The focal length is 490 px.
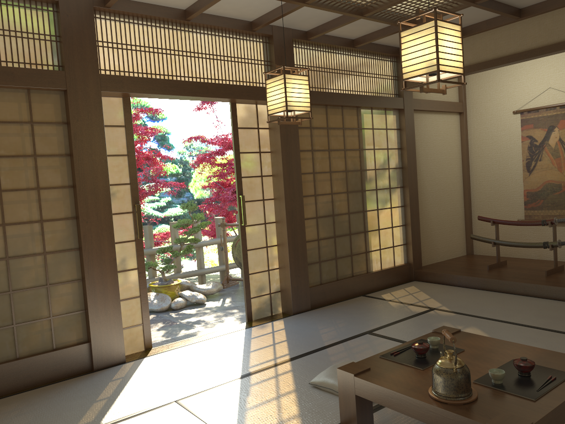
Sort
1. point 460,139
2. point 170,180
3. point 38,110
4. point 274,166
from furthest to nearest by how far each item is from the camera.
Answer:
point 170,180 → point 460,139 → point 274,166 → point 38,110

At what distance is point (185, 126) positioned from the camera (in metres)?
11.1

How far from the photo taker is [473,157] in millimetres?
7119

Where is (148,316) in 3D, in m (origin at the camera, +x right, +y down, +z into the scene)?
(-1.20, 0.93, 4.38)

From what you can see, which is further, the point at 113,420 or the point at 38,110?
the point at 38,110

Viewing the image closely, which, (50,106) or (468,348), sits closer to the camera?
(468,348)

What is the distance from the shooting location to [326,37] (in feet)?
17.8

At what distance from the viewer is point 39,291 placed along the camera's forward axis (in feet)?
12.3

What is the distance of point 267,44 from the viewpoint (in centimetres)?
505

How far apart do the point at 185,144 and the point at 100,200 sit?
740cm

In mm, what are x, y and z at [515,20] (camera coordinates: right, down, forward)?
(2411, -1987, 5072)

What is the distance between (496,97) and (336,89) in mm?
2591

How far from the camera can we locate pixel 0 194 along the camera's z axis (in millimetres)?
3573

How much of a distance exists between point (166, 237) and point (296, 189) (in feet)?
12.0

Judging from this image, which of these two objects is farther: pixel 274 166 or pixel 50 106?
pixel 274 166

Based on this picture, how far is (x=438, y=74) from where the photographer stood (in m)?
2.33

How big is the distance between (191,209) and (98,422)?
3.76m

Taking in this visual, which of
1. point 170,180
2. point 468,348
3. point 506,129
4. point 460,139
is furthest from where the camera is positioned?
point 170,180

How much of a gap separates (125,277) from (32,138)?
4.47 ft

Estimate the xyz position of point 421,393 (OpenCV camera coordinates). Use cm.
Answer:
(66, 86, 233)

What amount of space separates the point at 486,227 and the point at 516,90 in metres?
1.93

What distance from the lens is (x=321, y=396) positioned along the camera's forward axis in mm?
3140

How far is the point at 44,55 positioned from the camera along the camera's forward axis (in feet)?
12.3
